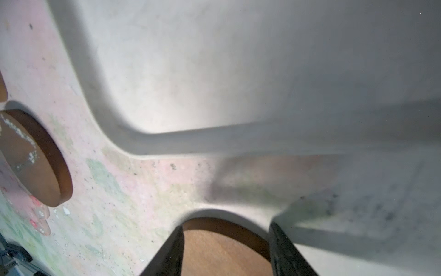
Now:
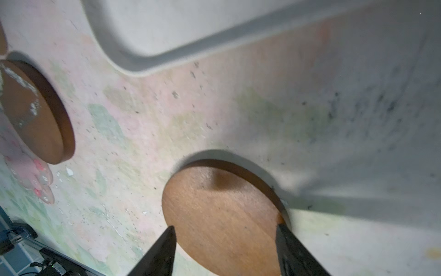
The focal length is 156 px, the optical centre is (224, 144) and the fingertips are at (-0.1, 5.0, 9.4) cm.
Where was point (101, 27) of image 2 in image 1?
[99, 105]
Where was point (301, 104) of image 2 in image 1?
[300, 198]
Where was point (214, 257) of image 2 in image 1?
out of view
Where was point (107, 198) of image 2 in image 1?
[104, 240]
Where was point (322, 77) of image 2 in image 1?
[319, 179]
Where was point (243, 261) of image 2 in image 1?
out of view
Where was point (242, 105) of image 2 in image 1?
[240, 187]
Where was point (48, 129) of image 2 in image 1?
[46, 176]
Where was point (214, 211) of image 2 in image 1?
out of view
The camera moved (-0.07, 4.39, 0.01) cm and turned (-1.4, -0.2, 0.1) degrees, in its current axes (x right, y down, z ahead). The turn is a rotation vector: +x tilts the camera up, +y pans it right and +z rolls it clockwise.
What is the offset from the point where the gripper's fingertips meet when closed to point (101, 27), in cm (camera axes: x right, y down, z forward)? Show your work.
Same point in image 1: (99, 105)
Lens distortion: small
Corrected for the turn = (99, 105) rotated by (1.4, 0.2, -0.1) degrees = (99, 101)
Disparity in y = 101 - 27 = 74 px
Pixels from centre = 101 - 144 = -43 px
Depth = (focal length * move down - pixels from centre * move ahead) / disparity = (156 * 4.39 - (-43) * 0.01) / 74 = (684.84 - (-0.43)) / 74 = 685.27 / 74 = 9.3 cm
Right of the camera: about -7.3 cm
Down from the camera: about -6.6 cm
Offset = (right, down, depth) - fingertips = (-7.3, -6.6, 9.3) - (-0.1, 5.0, 9.4) = (-7.2, -11.6, -0.1) cm
Between the fingers? no
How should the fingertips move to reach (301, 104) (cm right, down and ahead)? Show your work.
Same point in image 1: (300, 198)
Lens distortion: small
Corrected for the turn = (300, 198) rotated by (1.4, 0.2, -0.1) degrees = (300, 194)
Disparity in y = 194 - 104 = 90 px
Pixels from centre = 194 - 144 = 50 px
Depth = (focal length * move down - pixels from centre * move ahead) / disparity = (156 * 4.39 - 50 * 0.01) / 90 = (684.84 - 0.5) / 90 = 684.34 / 90 = 7.6 cm
Right of the camera: about 3.8 cm
Down from the camera: about -1.8 cm
Offset = (right, down, depth) - fingertips = (3.8, -1.8, 7.6) - (-0.1, 5.0, 9.4) = (3.9, -6.8, -1.8) cm
Between the fingers? no
